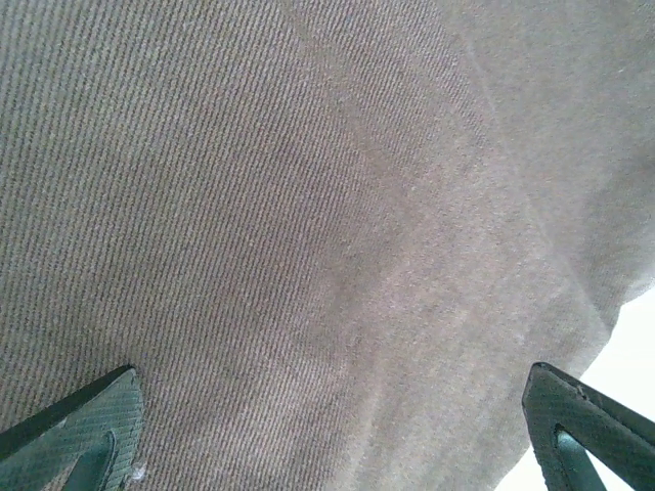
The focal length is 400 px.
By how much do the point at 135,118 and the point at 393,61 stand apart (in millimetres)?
75

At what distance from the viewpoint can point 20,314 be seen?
0.277 feet

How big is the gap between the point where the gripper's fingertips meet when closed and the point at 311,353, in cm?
2.7

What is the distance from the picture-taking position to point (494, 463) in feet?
0.587

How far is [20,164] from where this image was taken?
0.081m

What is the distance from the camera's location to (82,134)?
85mm

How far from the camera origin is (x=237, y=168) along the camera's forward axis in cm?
10.2

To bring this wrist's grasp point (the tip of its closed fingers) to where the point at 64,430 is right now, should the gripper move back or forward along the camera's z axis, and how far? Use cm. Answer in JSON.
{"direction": "back", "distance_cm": 2.6}

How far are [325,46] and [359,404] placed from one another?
11.1 centimetres

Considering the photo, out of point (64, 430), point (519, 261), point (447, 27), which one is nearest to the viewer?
point (64, 430)

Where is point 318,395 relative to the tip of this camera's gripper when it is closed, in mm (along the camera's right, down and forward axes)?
(-4, 13, 30)

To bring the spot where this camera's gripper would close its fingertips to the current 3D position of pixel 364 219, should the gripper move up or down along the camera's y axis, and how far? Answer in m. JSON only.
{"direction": "up", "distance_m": 0.042}

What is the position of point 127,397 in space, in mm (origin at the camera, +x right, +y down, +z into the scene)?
(-45, 33, 89)

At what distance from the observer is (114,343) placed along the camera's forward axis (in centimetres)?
9.4

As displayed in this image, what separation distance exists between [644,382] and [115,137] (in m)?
0.304

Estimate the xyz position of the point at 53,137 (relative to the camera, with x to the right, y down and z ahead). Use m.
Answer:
(-0.057, -0.023, 0.082)

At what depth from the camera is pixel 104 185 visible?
0.088m

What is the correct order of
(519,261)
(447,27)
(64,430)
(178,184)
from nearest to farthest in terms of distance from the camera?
(64,430), (178,184), (447,27), (519,261)

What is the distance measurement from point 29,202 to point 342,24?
8.9 cm

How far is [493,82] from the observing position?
0.141 m

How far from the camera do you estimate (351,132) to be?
0.117 m

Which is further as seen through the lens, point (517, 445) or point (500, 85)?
point (517, 445)

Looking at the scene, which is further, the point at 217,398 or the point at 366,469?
the point at 366,469

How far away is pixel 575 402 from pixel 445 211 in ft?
0.254

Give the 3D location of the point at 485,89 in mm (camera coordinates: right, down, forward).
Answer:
(56, -56, 140)

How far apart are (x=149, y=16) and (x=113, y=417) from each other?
0.285ft

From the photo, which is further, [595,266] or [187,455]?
[595,266]
